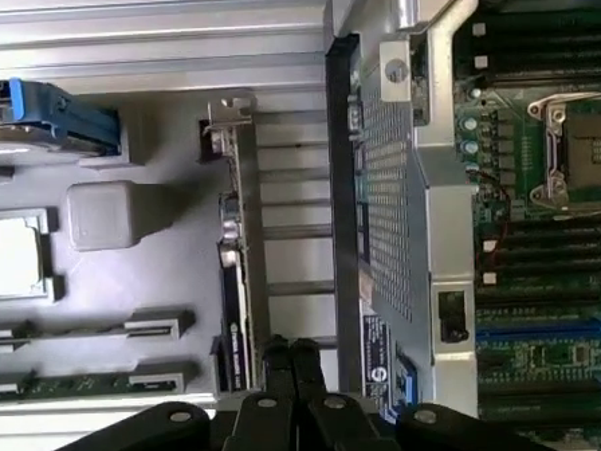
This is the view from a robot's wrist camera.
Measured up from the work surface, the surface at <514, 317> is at 0.015 meters.
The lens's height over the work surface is 0.364 meters.
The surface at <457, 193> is 0.166 meters above the work surface.
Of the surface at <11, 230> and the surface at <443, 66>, the surface at <443, 66> is higher.
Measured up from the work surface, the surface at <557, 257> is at 0.017 meters.
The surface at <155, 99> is 0.000 meters above the work surface.
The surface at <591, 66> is 0.017 meters above the work surface.
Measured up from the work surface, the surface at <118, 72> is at 0.000 meters.
